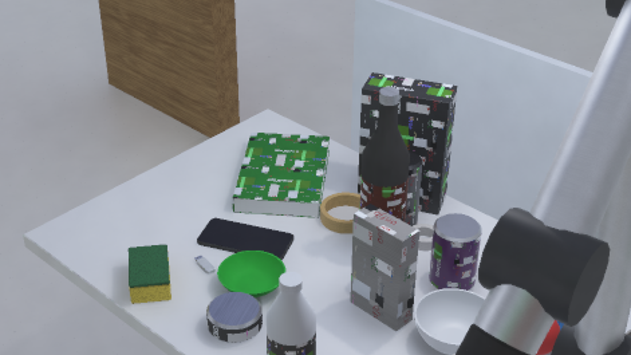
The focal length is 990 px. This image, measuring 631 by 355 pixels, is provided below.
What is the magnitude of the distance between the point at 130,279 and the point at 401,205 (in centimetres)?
44.8

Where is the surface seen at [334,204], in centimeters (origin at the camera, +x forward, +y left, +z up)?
(177.6, -3.3, -4.8)

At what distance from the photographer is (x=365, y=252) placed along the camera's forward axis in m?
1.488

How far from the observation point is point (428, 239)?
65.94 inches

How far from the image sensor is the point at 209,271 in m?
1.617

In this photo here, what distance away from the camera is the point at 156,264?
157.7 cm

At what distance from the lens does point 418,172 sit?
166.3 cm

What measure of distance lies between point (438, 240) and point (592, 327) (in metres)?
0.398

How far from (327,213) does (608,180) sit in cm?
90.5

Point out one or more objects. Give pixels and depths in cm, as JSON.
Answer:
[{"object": "book", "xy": [282, 176], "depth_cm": 180.6}, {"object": "box", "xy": [383, 265], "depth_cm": 146.9}, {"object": "bottle", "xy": [386, 161], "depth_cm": 154.8}]

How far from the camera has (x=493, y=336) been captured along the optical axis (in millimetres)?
826

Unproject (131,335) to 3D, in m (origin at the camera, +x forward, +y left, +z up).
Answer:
(2.588, 0.485, -0.418)

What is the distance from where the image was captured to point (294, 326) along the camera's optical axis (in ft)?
4.229

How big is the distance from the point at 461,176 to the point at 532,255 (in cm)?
136.8

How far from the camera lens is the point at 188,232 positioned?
1715 mm
